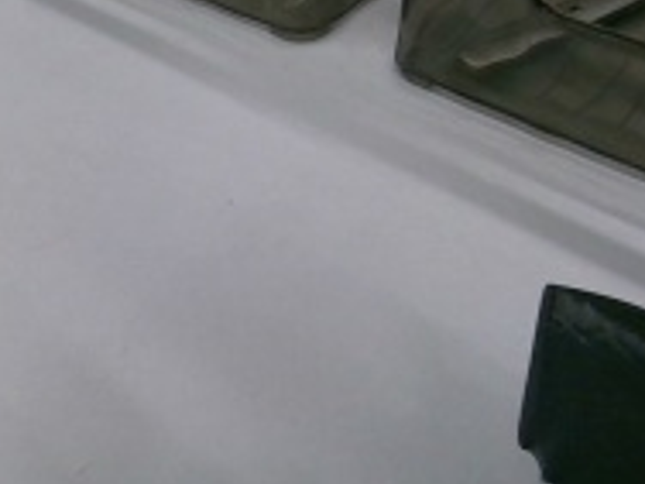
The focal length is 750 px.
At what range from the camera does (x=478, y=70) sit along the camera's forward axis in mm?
201

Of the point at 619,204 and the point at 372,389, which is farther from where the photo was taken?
the point at 619,204

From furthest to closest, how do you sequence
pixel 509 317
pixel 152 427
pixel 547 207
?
pixel 547 207, pixel 509 317, pixel 152 427

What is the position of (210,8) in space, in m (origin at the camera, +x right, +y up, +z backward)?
(-0.036, 0.075, -0.238)

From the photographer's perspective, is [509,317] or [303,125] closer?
[509,317]

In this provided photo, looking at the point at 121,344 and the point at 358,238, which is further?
the point at 358,238

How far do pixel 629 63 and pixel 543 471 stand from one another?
0.109 metres

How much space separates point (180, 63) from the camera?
0.219 meters

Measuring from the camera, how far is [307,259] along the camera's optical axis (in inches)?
6.74

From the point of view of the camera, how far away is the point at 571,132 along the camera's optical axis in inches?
7.75

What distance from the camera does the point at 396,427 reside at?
0.474 feet

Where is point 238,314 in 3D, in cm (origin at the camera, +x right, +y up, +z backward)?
(-1.8, -1.5, -16.0)

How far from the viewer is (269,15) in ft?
0.738

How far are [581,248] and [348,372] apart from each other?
0.061 meters

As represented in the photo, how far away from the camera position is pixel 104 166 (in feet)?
0.621

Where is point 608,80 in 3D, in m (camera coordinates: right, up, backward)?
(0.062, 0.036, -0.182)

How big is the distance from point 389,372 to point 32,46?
155 mm

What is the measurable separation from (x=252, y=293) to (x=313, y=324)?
0.051 ft

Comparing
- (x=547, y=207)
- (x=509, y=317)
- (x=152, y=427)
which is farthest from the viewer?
(x=547, y=207)

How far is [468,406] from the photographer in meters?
0.148

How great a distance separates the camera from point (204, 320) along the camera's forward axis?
159 millimetres

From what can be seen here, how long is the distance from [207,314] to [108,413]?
0.031m

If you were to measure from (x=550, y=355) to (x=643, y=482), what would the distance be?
1.8 centimetres
